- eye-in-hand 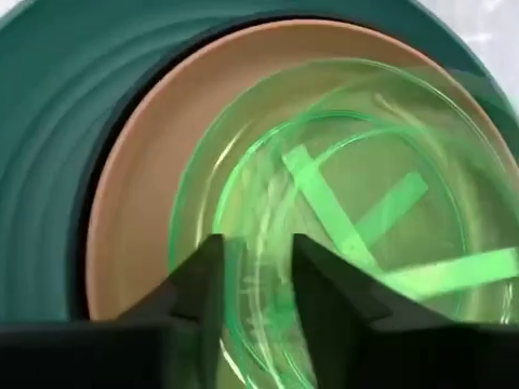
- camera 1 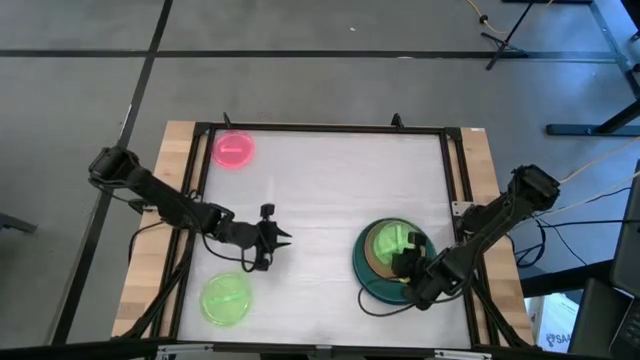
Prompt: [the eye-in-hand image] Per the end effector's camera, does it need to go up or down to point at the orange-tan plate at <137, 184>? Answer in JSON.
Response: {"answer": "up"}

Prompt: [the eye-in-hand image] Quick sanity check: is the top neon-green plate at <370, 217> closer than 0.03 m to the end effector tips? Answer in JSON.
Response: {"answer": false}

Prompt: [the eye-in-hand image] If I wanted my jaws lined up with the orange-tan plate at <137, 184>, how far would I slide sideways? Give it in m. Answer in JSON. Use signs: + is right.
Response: {"right_m": -0.041}

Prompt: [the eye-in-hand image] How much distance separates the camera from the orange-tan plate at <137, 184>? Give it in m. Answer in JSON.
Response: {"answer_m": 0.118}

